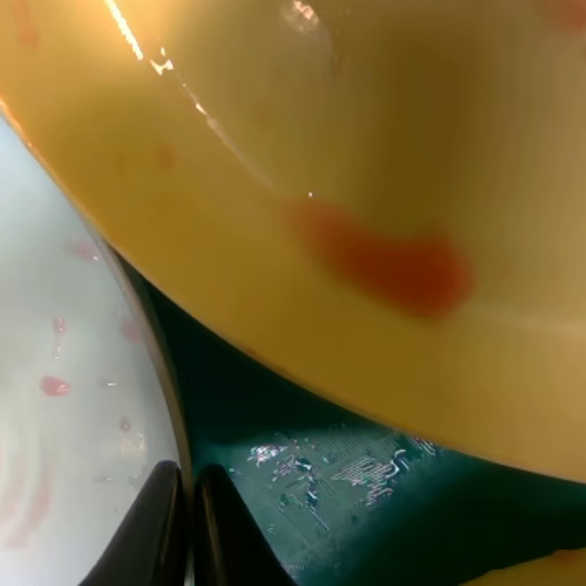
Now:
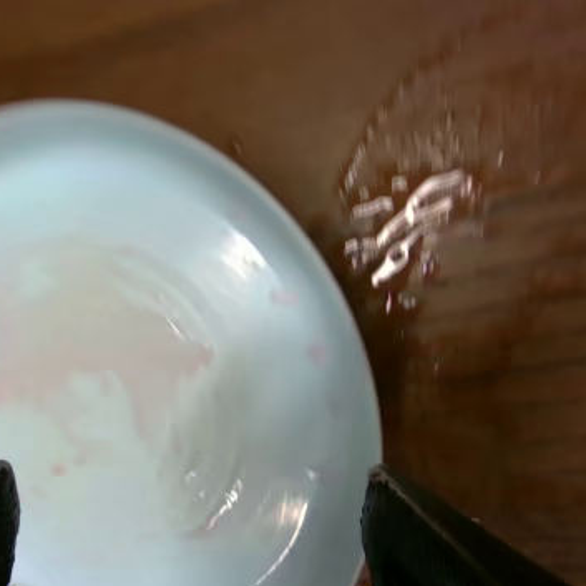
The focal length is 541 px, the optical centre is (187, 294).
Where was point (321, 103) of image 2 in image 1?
out of view
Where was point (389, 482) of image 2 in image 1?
on the gripper
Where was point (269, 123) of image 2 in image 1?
out of view
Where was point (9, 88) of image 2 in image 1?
out of view
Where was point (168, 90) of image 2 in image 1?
out of view
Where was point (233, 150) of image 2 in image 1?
out of view
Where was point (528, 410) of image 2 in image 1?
out of view
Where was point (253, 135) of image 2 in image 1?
out of view
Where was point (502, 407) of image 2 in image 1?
out of view
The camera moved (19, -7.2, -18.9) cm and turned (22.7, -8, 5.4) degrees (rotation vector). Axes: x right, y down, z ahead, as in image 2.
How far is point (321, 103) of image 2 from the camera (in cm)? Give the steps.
Match in image 1: out of view, so can't triangulate
Depth by eye ~ 19.2 cm
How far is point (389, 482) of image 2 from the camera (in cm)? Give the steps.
Match in image 1: it moves with the camera, so can't triangulate
Depth by eye ~ 8.4 cm
